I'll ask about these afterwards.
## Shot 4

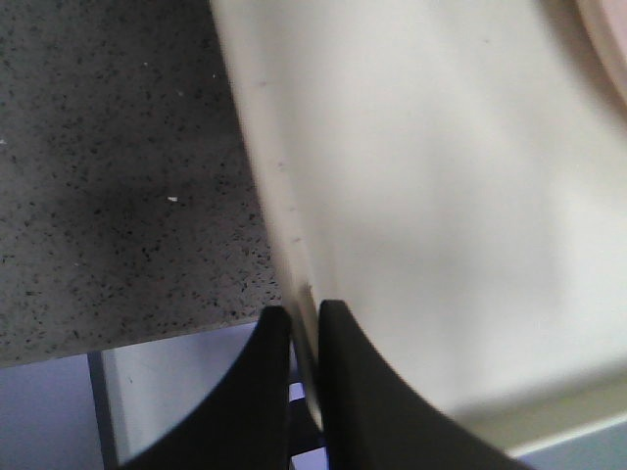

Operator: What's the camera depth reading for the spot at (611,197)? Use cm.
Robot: Approximately 14.3 cm.
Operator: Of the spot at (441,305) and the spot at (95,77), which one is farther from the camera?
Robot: The spot at (95,77).
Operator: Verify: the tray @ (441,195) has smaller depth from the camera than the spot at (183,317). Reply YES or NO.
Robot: YES.
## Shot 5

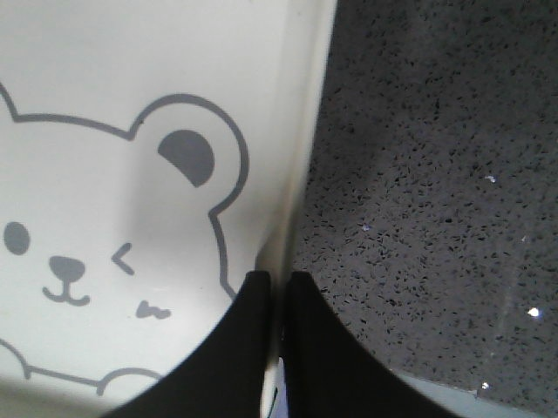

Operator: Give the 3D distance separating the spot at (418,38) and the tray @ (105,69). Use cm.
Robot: Approximately 14.5 cm.
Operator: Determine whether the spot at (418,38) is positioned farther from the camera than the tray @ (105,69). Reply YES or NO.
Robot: YES.
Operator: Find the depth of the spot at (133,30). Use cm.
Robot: Approximately 13.2 cm.
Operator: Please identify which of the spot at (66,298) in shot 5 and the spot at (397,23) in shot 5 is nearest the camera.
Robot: The spot at (66,298) in shot 5.
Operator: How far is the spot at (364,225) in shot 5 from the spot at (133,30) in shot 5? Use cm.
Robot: Approximately 14.0 cm.
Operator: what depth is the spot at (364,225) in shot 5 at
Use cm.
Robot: Approximately 21.9 cm.
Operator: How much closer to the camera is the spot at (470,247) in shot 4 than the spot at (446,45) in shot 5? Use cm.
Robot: 6.9 cm.
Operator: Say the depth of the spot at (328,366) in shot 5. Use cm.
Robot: Approximately 7.3 cm.
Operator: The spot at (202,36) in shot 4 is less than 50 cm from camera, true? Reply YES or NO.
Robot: YES.
